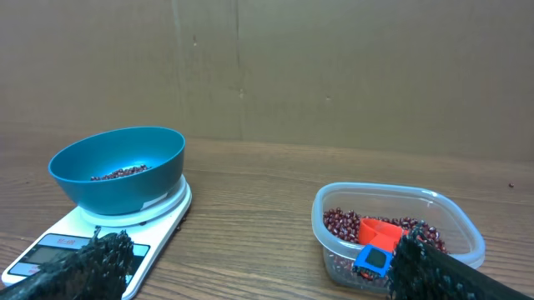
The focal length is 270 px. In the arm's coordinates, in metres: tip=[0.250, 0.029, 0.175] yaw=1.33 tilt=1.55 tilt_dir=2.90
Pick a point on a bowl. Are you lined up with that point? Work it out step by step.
Bowl: at (117, 169)
Where the gripper would land, going straight down: below the picture
Gap right in the picture ≈ -0.240 m
Gap up in the picture ≈ 0.303 m
Picture right, in the arm's axes = (cos(yaw), sin(yaw)) = (cos(1.33), sin(1.33)) = (0.238, 0.971)
Picture up, in the arm's axes = (-sin(yaw), cos(yaw)) = (-0.971, 0.238)
Move = gap right · picture right + gap up · picture up = -0.240 · (0.238, 0.971) + 0.303 · (-0.971, 0.238) = (-0.351, -0.161) m
Target = tip + move = (0.250, 0.029) + (-0.351, -0.161) = (-0.101, -0.132) m
Length of the move = √((-0.351)² + (-0.161)²) = 0.386 m
Lined up (within 0.02 m)? 0.386 ≥ 0.02, so no
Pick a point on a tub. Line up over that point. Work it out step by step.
Tub: at (344, 247)
Where the gripper would land, going straight down: below the picture
Gap right in the picture ≈ 0.072 m
Gap up in the picture ≈ 0.117 m
Picture right, in the arm's axes = (cos(yaw), sin(yaw)) = (cos(1.33), sin(1.33)) = (0.238, 0.971)
Picture up, in the arm's axes = (-sin(yaw), cos(yaw)) = (-0.971, 0.238)
Move = gap right · picture right + gap up · picture up = 0.072 · (0.238, 0.971) + 0.117 · (-0.971, 0.238) = (-0.096, 0.098) m
Target = tip + move = (0.250, 0.029) + (-0.096, 0.098) = (0.154, 0.127) m
Length of the move = √((-0.096)² + 0.098²) = 0.137 m
Already lined up (within 0.02 m)? 0.137 ≥ 0.02, so no
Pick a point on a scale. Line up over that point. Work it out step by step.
Scale: at (79, 237)
Where the gripper would land, going straight down: below the picture
Gap right in the picture ≈ -0.230 m
Gap up in the picture ≈ 0.178 m
Picture right, in the arm's axes = (cos(yaw), sin(yaw)) = (cos(1.33), sin(1.33)) = (0.238, 0.971)
Picture up, in the arm's axes = (-sin(yaw), cos(yaw)) = (-0.971, 0.238)
Move = gap right · picture right + gap up · picture up = -0.230 · (0.238, 0.971) + 0.178 · (-0.971, 0.238) = (-0.228, -0.181) m
Target = tip + move = (0.250, 0.029) + (-0.228, -0.181) = (0.022, -0.152) m
Length of the move = √((-0.228)² + (-0.181)²) = 0.291 m
Already lined up (within 0.02 m)? 0.291 ≥ 0.02, so no
